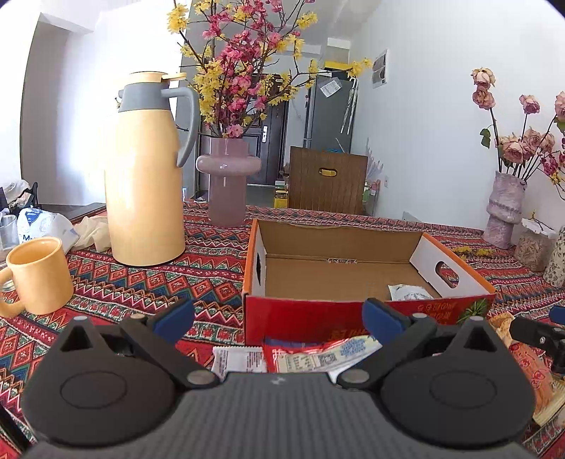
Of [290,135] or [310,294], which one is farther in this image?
[290,135]

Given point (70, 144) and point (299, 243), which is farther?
point (70, 144)

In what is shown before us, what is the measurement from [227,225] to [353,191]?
87.8 centimetres

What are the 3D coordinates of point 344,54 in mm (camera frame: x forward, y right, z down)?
(3103, 954, -2632)

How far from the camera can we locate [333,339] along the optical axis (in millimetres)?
258

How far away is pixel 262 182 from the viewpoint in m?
4.714

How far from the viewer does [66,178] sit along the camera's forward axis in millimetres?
2563

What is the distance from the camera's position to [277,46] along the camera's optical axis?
17.85 inches

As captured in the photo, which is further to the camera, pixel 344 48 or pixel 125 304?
pixel 344 48

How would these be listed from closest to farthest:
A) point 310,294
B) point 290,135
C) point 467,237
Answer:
point 310,294, point 467,237, point 290,135

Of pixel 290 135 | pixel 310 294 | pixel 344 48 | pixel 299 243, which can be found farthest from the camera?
pixel 290 135

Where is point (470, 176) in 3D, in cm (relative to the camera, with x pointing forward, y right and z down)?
(97.3, 89.5, -27.9)

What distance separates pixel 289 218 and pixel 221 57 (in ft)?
1.440

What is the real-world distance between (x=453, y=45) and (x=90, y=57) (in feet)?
11.890

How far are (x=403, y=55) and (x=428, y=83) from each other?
50.4 centimetres

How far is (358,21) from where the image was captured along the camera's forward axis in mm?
2304

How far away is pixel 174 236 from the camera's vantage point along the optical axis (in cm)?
41.6

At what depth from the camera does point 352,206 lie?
4.252 ft

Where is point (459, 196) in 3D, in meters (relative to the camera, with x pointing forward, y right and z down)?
(1.069, 0.886, -0.195)

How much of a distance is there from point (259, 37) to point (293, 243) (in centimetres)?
43.6

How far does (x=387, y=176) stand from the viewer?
6.395 ft

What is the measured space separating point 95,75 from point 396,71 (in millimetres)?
3228

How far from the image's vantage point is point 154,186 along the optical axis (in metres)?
0.361
